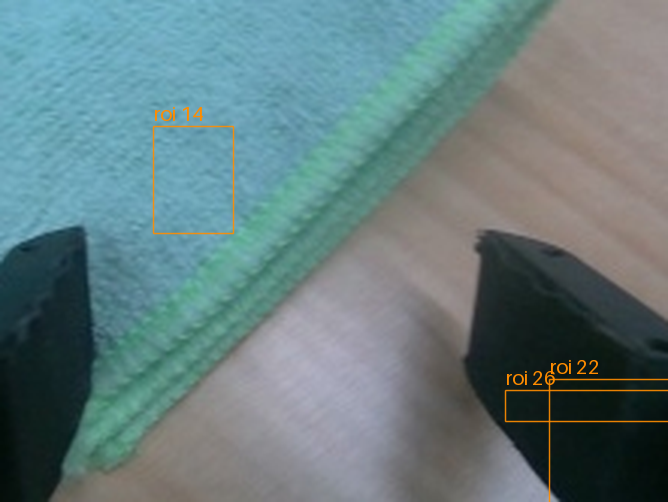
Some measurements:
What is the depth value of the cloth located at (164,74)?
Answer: I'd say 10.0 cm.
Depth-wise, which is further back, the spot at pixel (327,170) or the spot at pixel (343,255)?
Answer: That would be the spot at pixel (343,255).
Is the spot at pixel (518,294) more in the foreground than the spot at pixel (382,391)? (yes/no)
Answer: yes
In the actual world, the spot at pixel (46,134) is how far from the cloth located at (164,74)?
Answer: approx 2.1 cm
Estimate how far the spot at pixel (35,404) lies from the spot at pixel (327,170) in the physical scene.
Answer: About 5.1 cm apart.
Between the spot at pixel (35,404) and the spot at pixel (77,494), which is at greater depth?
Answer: Probably the spot at pixel (77,494).
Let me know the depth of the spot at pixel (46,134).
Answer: 9.8 cm.
